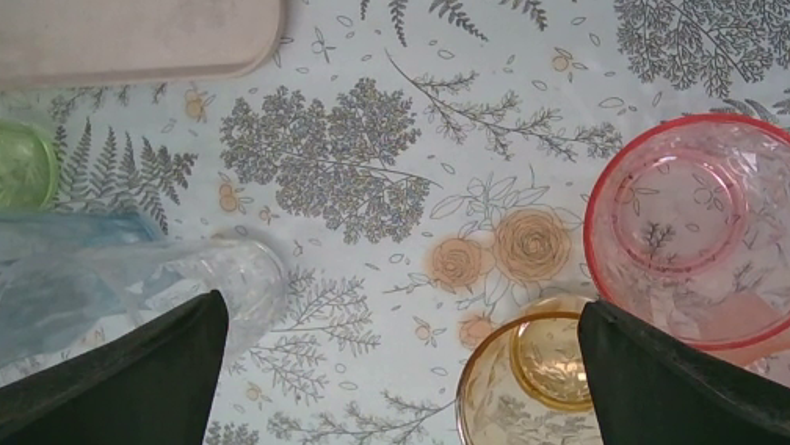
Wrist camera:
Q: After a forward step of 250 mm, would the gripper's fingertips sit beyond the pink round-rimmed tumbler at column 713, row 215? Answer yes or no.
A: yes
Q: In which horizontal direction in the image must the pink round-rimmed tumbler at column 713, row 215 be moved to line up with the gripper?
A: left
